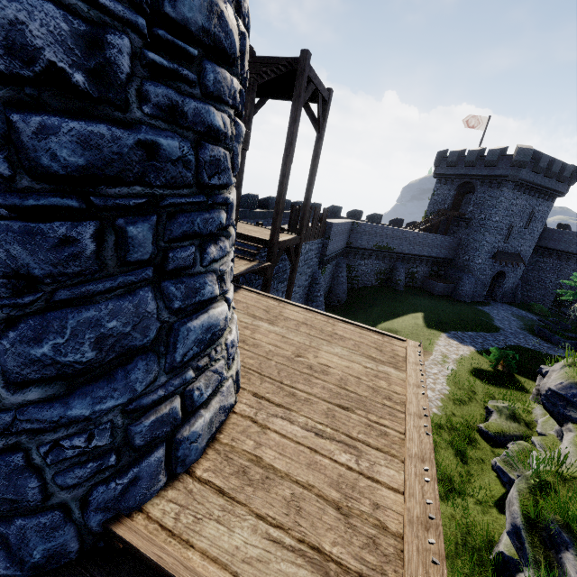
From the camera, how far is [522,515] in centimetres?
594

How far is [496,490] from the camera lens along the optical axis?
9.12 metres

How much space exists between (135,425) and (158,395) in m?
0.25

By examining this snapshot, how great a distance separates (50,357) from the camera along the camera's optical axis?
5.65 feet

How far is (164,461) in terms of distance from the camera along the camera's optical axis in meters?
2.41

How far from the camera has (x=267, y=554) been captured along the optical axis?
6.77 ft

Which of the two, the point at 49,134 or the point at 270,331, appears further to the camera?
the point at 270,331

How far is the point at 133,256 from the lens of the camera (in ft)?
6.64

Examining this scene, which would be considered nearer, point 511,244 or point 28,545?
point 28,545

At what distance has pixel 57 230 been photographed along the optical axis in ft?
5.16

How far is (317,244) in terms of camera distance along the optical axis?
2117cm

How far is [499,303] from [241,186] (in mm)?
40500

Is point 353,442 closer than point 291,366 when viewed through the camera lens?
Yes

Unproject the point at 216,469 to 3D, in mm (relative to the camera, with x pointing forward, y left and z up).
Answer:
(2592, 644, -1624)

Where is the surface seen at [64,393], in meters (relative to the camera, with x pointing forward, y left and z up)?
(1.85, 1.44, -0.67)

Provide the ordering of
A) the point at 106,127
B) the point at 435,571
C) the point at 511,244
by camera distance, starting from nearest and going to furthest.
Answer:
the point at 106,127 → the point at 435,571 → the point at 511,244

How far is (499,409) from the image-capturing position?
513 inches

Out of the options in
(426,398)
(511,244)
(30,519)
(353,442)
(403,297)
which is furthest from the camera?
(511,244)

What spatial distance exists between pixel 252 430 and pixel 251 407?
331mm

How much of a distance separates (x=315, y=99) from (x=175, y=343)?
1242 centimetres

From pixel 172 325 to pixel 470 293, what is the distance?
39.0m

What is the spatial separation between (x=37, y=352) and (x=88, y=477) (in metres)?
0.96

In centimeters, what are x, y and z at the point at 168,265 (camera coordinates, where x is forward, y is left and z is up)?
(237, 99, 19)
